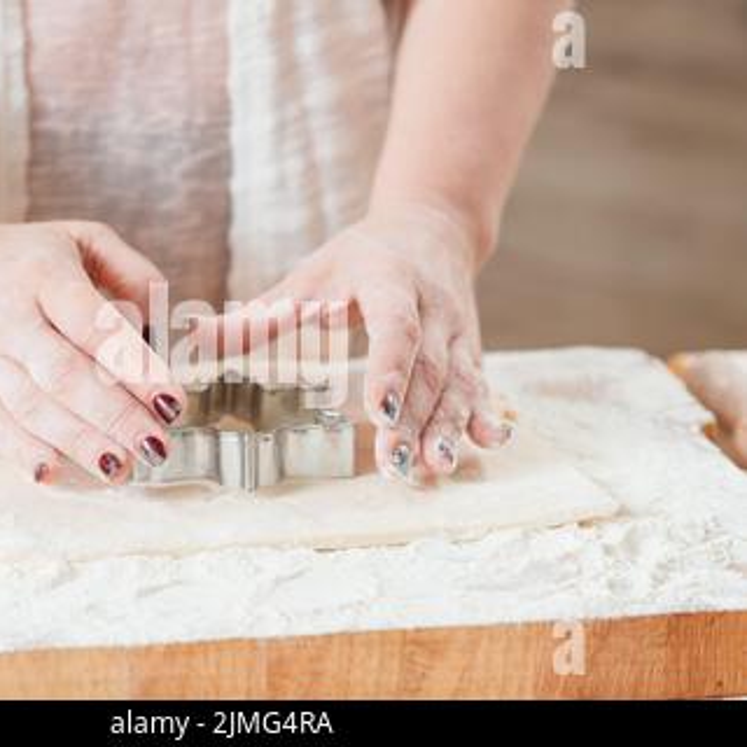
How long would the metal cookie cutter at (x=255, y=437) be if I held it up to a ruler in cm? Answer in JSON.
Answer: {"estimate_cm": 12}
